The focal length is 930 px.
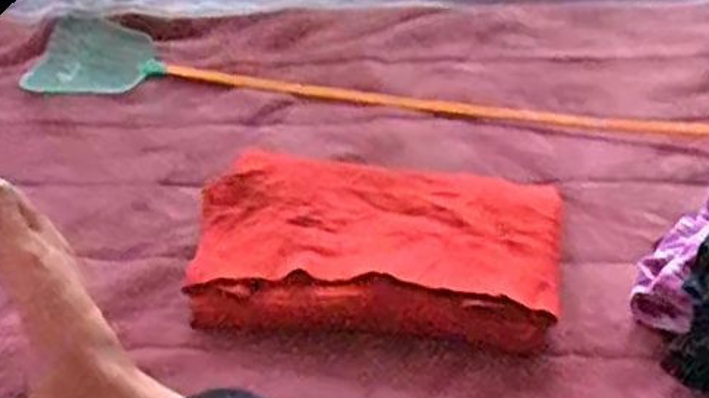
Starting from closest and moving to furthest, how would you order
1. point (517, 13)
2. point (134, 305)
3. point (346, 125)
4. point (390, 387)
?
point (390, 387) < point (134, 305) < point (346, 125) < point (517, 13)

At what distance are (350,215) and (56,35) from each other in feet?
1.535

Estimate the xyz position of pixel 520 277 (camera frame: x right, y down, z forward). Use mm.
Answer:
(141, 66, 782)

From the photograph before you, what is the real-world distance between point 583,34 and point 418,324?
17.66 inches

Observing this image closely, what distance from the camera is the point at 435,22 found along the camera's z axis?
105.9cm

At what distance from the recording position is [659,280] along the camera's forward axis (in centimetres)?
74.8

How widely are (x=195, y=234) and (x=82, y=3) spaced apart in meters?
0.416

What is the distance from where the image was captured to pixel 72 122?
101.0 cm

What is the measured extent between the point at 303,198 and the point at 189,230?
0.382 feet

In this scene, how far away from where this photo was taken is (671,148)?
0.909m

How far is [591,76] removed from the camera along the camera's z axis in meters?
1.009

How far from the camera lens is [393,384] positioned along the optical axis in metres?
0.736

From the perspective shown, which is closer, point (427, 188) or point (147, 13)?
point (427, 188)

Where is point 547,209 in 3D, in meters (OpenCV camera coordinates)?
(0.173, 0.010, 0.826)

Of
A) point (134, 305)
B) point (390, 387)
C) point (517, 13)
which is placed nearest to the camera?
point (390, 387)

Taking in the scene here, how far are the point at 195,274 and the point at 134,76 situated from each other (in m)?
0.330

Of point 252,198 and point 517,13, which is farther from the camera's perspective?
point 517,13

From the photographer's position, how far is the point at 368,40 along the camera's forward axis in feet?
3.529

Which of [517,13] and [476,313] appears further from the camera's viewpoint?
[517,13]

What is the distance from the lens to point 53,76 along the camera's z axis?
1.044 meters

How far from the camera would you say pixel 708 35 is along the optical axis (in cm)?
105.5

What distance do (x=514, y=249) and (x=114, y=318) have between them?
13.78 inches

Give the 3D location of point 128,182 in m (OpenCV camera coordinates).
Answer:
(-0.227, -0.017, 0.933)
